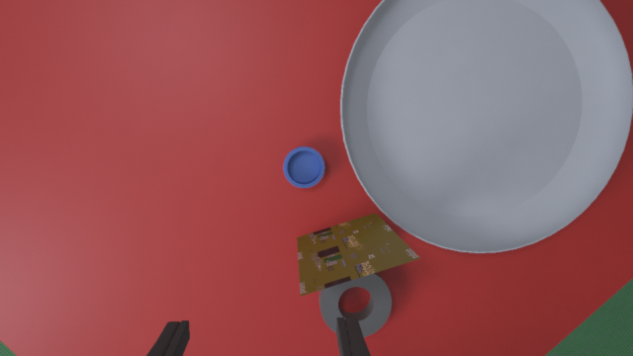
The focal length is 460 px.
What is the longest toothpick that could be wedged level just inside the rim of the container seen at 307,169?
2.9 centimetres
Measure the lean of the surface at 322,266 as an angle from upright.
0 deg
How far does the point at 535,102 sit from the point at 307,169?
21.3 centimetres
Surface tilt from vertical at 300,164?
90 deg
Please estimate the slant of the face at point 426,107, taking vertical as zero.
90 deg
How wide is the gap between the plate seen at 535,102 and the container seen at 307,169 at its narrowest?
2.3 centimetres
